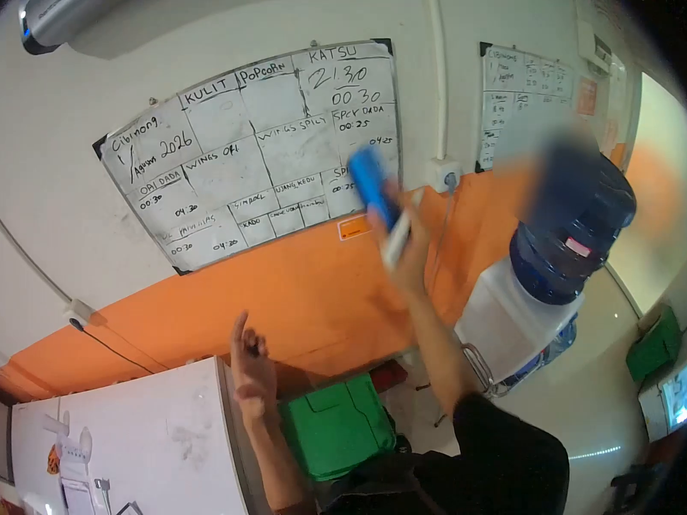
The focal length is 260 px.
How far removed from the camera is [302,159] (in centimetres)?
50.4

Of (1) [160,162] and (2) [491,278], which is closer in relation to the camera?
(1) [160,162]

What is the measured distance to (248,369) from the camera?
33.2 cm

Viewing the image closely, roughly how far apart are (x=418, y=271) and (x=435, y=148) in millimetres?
392

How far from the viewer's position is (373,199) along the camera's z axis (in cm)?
33.4

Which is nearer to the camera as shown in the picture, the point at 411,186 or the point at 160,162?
the point at 160,162

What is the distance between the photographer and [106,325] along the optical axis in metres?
0.566

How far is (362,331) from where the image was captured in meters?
1.134

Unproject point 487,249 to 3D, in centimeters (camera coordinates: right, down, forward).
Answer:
(62.3, -3.8, 101.5)

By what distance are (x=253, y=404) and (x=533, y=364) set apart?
1043 millimetres

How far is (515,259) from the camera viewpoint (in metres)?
0.592

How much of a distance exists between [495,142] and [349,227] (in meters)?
0.514

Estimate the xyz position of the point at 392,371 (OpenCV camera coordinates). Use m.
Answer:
(0.329, 0.717, 1.552)

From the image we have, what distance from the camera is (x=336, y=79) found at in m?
0.407

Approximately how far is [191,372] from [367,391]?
659 mm

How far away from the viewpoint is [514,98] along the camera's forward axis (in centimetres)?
53.3

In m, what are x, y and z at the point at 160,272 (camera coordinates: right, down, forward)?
(-0.445, 0.034, 0.533)

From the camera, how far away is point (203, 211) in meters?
0.493

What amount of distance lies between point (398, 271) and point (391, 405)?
4.193ft

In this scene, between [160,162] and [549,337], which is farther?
[549,337]

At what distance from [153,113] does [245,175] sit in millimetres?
228
